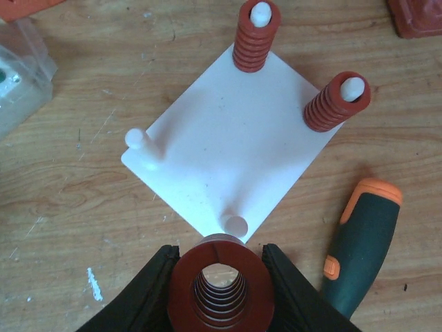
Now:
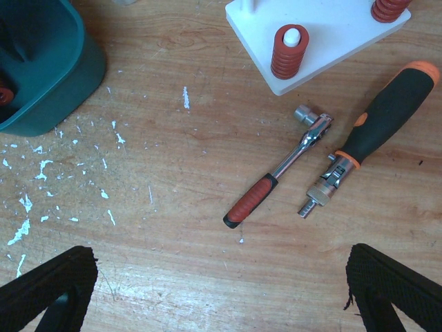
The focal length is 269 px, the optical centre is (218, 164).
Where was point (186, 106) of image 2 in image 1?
[98, 298]
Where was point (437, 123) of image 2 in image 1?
[406, 232]
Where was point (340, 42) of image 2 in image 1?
[278, 166]
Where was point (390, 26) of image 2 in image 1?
[330, 135]
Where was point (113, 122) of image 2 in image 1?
out of view
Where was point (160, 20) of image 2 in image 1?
[27, 175]
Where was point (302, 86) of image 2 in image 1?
hidden
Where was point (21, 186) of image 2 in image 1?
out of view
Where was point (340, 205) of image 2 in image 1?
out of view
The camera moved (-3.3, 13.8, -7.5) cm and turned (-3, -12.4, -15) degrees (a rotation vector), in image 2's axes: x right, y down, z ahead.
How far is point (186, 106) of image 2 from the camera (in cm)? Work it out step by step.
In image 1: (98, 298)
Lens distortion: small
Corrected for the turn = (98, 298) rotated by (3, 12.4, 15) degrees = (139, 247)
Shift in y = 247 - 106 = 141 px
Pixels from centre = 247 - 164 = 83 px
Depth = (focal length * move down - pixels from centre * move ahead) / shift = (269 * 13.8 - 83 * (-7.5)) / 141 = (3712.2 - (-622.5)) / 141 = 4334.7 / 141 = 30.7 cm
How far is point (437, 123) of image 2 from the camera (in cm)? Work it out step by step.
In image 1: (406, 232)
Lens distortion: small
Corrected for the turn = (406, 232) rotated by (3, 12.4, 15) degrees = (475, 292)
Shift in y = 292 - 123 = 169 px
Pixels from centre = 292 - 164 = 128 px
Depth = (focal length * move down - pixels from centre * move ahead) / shift = (269 * 13.8 - 128 * (-7.5)) / 169 = (3712.2 - (-960)) / 169 = 4672.2 / 169 = 27.6 cm
